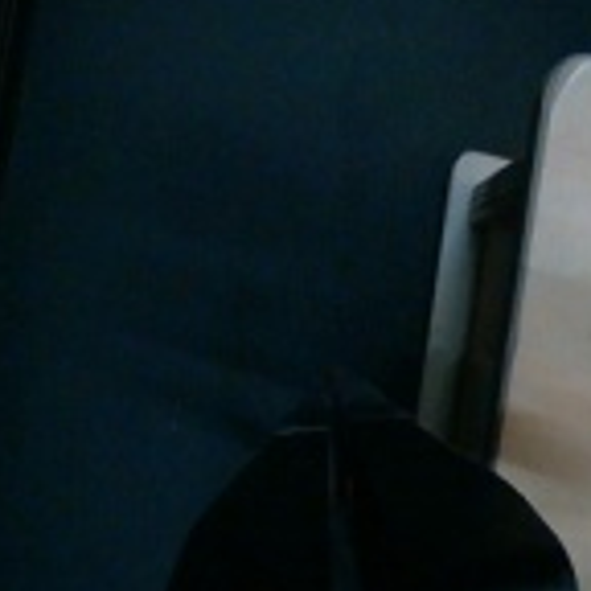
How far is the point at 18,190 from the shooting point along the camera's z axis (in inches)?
9.66

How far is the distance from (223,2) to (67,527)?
159mm

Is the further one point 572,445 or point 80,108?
point 80,108

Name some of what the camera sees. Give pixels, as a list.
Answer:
- drawer (478, 289)

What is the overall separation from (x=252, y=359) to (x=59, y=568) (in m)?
0.096

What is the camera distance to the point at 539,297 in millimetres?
122

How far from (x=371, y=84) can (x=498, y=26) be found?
1.92 inches

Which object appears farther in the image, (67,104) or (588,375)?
(67,104)

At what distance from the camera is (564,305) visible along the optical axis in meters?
0.121

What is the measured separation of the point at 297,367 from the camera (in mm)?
241

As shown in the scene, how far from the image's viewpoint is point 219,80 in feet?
0.782

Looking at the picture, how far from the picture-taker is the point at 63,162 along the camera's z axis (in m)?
0.243

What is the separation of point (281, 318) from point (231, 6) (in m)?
0.088

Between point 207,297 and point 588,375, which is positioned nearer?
point 588,375

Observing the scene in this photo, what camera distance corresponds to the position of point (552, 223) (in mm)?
121

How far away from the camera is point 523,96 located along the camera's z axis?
0.232 metres

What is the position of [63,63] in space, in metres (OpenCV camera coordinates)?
(-0.086, -0.064, 0.242)

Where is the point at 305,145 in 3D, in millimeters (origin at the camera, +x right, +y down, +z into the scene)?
(4, -41, 238)
